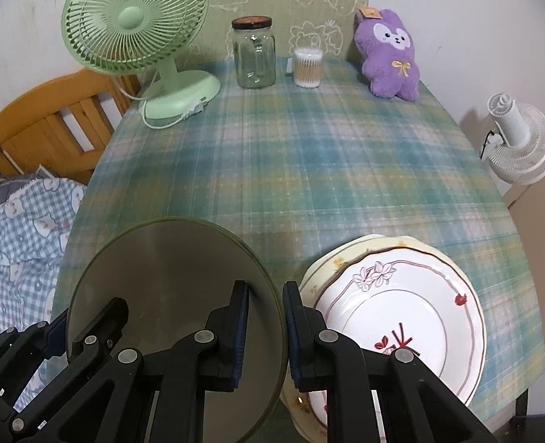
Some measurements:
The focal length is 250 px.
Need depth of the purple plush toy seen at (x=388, y=55) from the camera. Approx. 14.6 inches.
Need depth of the plaid tablecloth seen at (x=305, y=160) from the camera. Approx. 12.9 inches.
Need depth of the green desk fan seen at (x=137, y=43) from the camera. Approx. 9.3 inches.
Need depth of point (x=384, y=255) from the camera. Approx. 7.8 inches.
Need depth of point (x=248, y=125) from the camera. Approx. 14.6 inches.
Need depth of point (x=386, y=414) from the camera. Approx. 2.2 inches.
Tell me the distance from the viewpoint to point (x=435, y=241). Approx. 10.2 inches.
